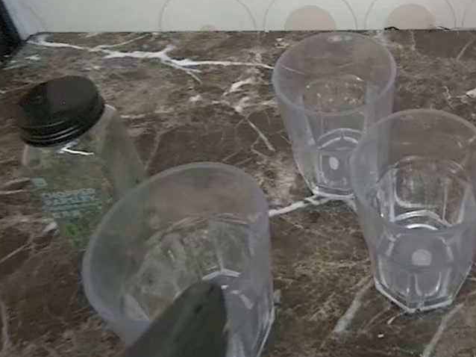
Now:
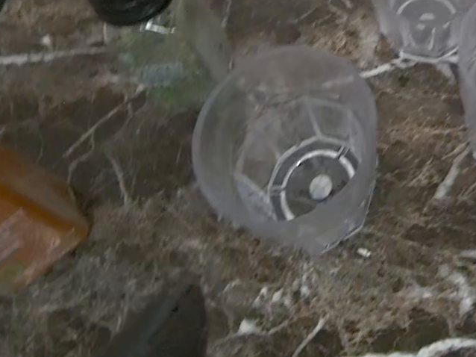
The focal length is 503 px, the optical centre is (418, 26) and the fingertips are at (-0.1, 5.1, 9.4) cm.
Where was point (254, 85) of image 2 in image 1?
[158, 202]
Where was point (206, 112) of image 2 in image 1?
[102, 226]
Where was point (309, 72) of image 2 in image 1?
[215, 190]
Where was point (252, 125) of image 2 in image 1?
[151, 245]
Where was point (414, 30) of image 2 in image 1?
[326, 167]
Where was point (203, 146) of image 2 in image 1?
[94, 262]
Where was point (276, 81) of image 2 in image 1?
[181, 199]
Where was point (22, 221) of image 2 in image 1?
out of view
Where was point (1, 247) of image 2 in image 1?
out of view
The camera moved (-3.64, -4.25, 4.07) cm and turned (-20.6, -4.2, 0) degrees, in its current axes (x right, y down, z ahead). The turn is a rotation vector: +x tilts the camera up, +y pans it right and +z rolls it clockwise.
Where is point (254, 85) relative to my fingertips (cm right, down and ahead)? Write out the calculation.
Same point in image 1: (158, 202)
Lens distortion: small, but non-square pixels can throw off triangulation
Depth by eye ≈ 26.1 cm
Right of the camera ≈ -8.5 cm
Down from the camera ≈ 2.8 cm
From the fingertips = (right, down, depth) - fingertips = (-8.5, 2.8, 26.1) - (-0.1, 5.1, 9.4) = (-8.4, -2.3, 16.7) cm
Between the fingers? no
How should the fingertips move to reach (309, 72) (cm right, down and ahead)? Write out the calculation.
Same point in image 1: (215, 190)
Lens distortion: small, but non-square pixels can throw off triangulation
Depth by eye ≈ 26.6 cm
Right of the camera ≈ -5.8 cm
Down from the camera ≈ 2.2 cm
From the fingertips = (right, down, depth) - fingertips = (-5.8, 2.2, 26.6) - (-0.1, 5.1, 9.4) = (-5.7, -2.9, 17.2) cm
Between the fingers? no
